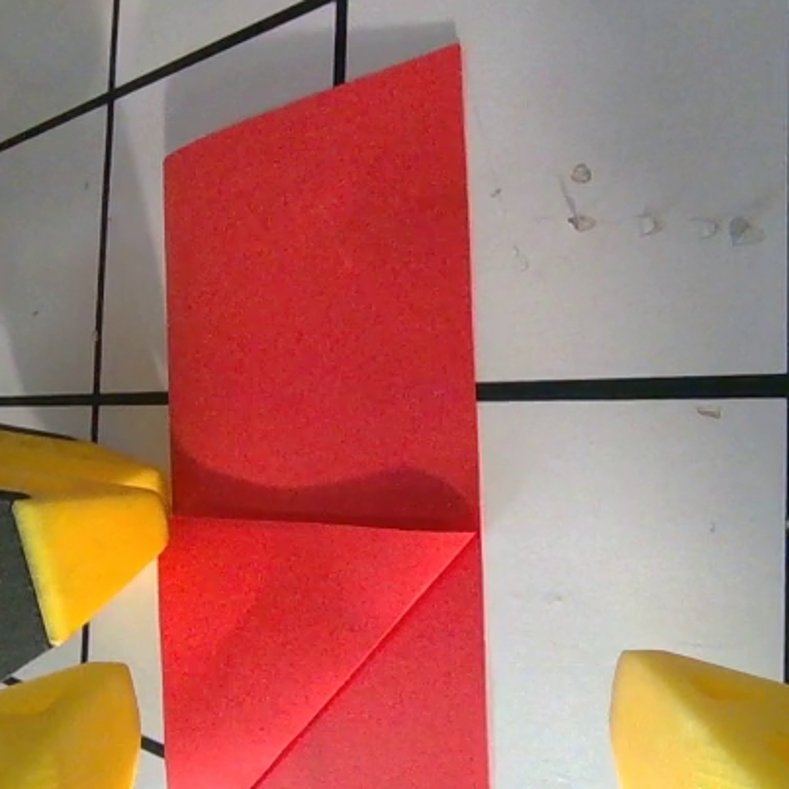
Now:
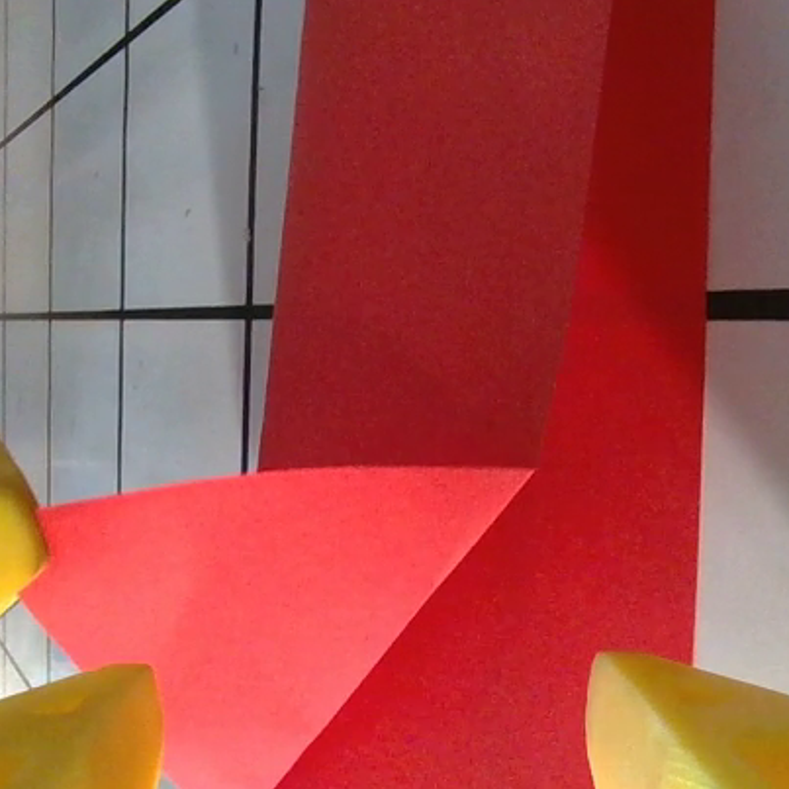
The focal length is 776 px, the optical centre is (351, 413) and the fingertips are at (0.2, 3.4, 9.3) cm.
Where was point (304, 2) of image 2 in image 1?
[163, 170]
